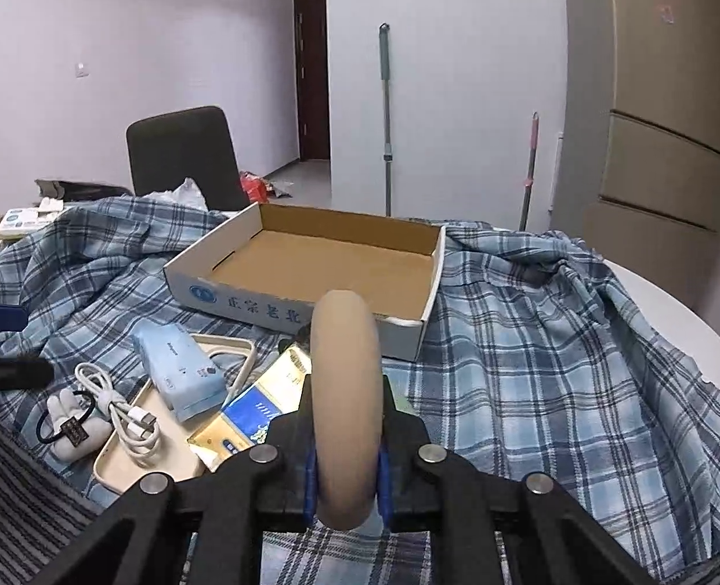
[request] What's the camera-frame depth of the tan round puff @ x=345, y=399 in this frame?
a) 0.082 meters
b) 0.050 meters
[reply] a) 0.082 meters
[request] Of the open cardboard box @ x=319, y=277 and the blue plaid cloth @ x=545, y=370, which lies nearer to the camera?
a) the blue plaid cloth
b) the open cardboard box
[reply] a) the blue plaid cloth
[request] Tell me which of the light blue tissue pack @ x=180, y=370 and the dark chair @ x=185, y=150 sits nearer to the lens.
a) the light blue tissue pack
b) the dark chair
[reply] a) the light blue tissue pack
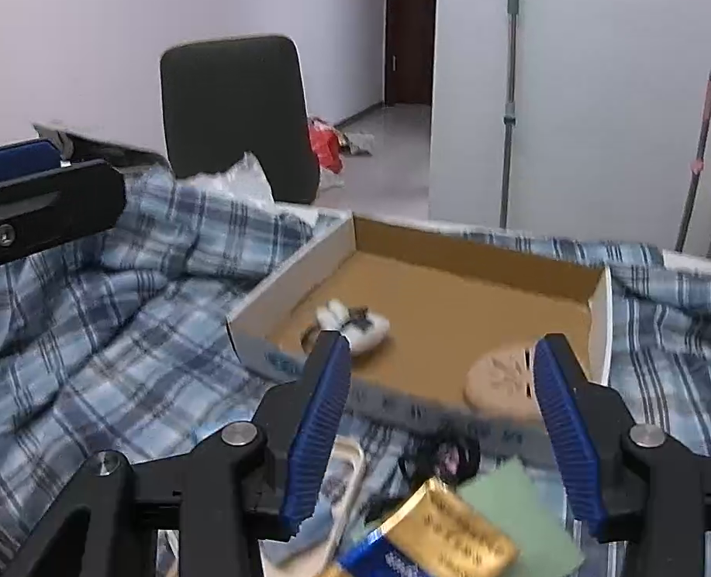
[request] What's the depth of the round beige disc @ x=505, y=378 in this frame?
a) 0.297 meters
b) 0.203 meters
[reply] a) 0.297 meters
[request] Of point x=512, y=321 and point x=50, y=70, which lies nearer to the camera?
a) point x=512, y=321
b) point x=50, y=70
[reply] a) point x=512, y=321
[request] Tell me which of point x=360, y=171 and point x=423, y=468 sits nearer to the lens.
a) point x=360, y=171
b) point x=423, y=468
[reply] b) point x=423, y=468
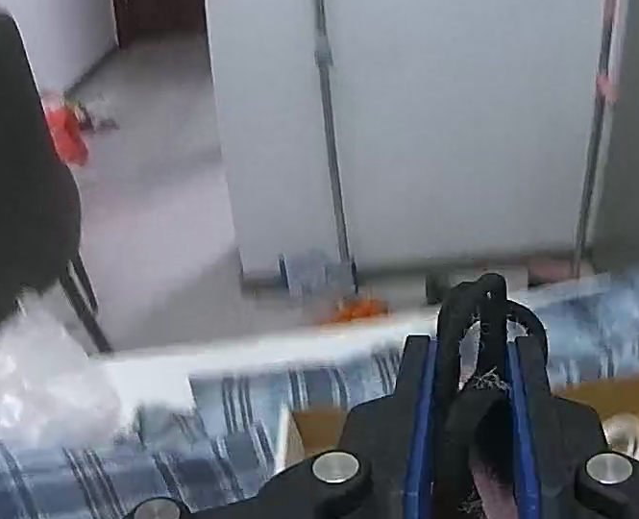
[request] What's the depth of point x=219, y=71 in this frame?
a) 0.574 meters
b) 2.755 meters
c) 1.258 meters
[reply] c) 1.258 meters
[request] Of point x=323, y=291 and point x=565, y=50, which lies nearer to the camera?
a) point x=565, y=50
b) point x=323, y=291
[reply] a) point x=565, y=50
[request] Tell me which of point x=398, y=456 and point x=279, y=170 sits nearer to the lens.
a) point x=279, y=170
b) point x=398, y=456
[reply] b) point x=398, y=456
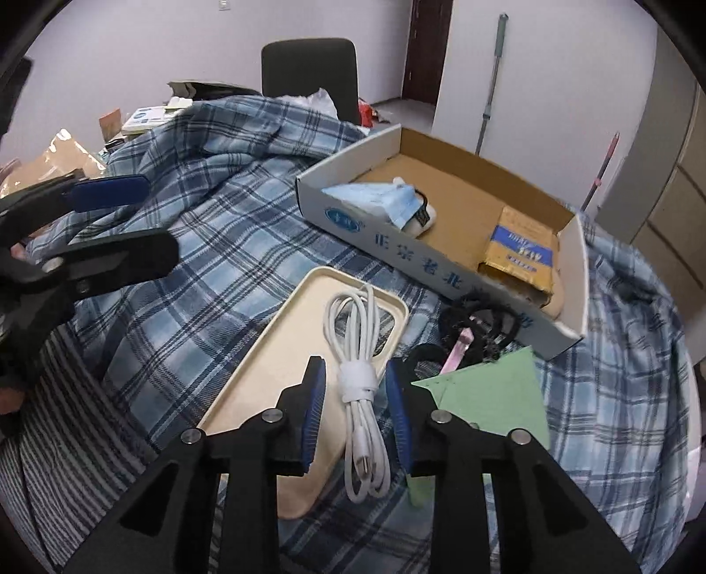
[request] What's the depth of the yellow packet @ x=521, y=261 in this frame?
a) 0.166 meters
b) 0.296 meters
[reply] a) 0.166 meters
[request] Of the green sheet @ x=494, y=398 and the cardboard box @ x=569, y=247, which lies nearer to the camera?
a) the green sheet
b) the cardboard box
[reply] a) the green sheet
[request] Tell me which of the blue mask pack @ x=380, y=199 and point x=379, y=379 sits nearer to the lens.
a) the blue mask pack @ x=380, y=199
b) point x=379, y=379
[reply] b) point x=379, y=379
